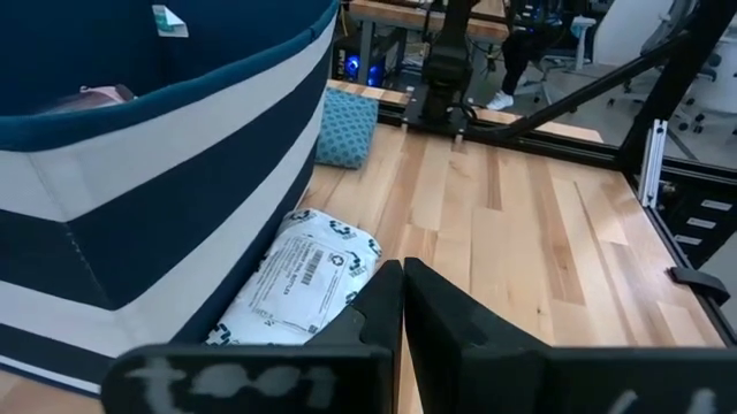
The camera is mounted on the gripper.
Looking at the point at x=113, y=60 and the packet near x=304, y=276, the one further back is the point at x=113, y=60.
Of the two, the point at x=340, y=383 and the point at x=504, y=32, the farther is the point at x=504, y=32.
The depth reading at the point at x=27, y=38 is 0.33 m.
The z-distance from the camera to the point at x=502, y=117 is 0.83 m.
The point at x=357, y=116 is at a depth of 0.64 m.
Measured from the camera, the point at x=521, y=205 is 0.58 m away.
